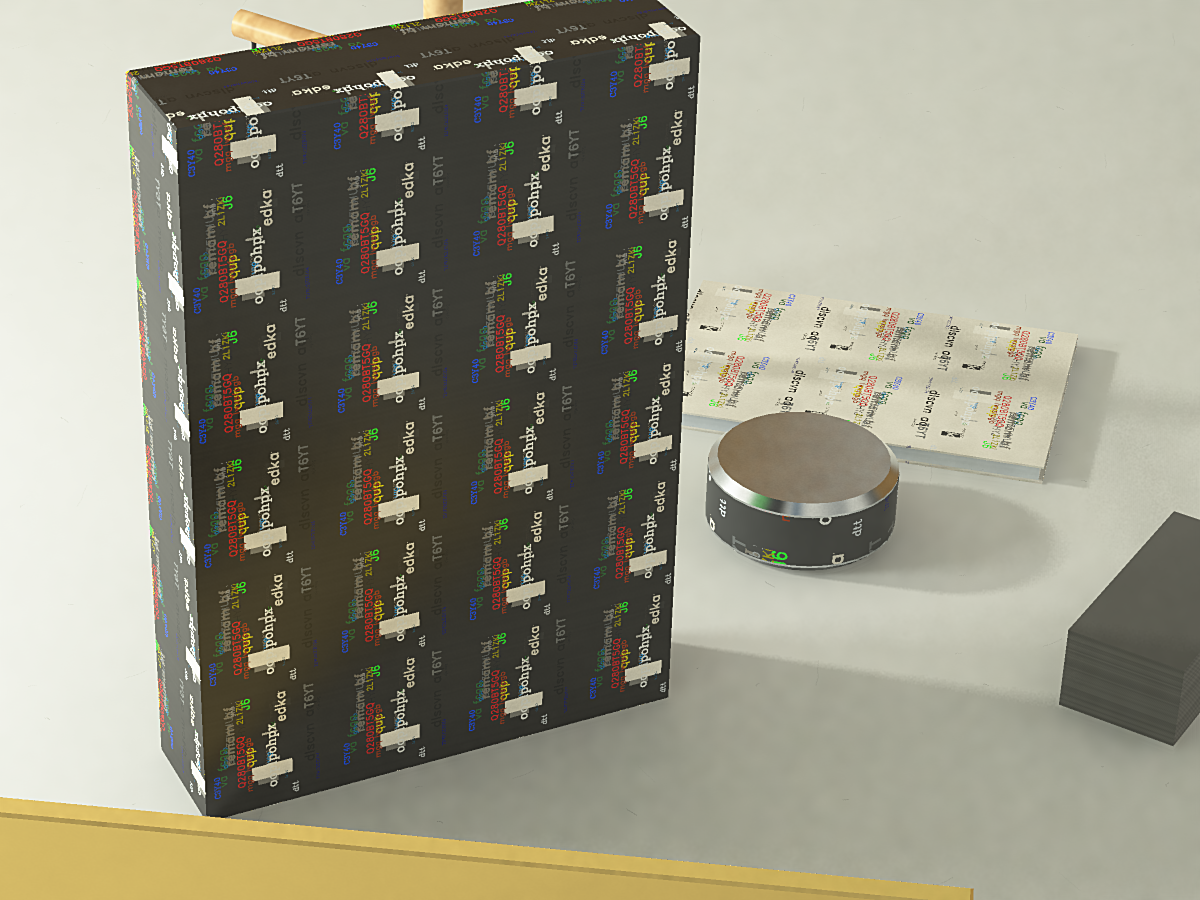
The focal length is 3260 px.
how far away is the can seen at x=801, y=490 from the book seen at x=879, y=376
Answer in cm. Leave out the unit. 15
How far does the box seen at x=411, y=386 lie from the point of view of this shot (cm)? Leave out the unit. 121
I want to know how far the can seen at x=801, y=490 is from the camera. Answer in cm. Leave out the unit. 142
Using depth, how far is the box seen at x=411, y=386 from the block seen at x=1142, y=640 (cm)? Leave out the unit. 33
